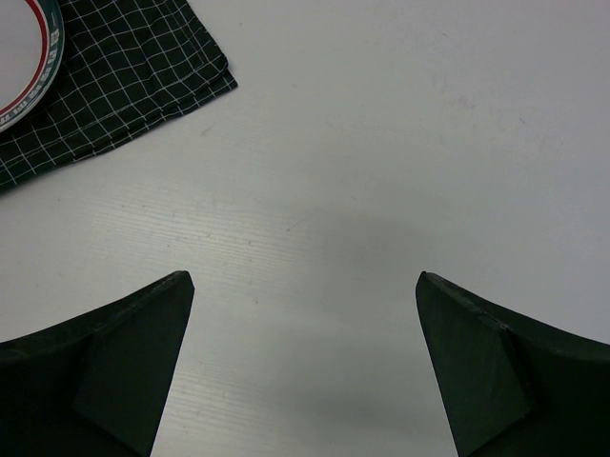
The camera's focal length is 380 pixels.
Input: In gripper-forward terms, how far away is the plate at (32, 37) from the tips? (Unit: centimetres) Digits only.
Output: 26.4
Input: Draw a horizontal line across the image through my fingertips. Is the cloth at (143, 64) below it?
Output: no
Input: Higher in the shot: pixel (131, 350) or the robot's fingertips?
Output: the robot's fingertips
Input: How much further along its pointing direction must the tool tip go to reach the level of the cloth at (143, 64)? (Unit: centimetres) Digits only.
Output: 25.7
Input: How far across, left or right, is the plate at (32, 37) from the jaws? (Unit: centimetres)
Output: left by 24.4
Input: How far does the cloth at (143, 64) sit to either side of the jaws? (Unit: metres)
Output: left by 0.148
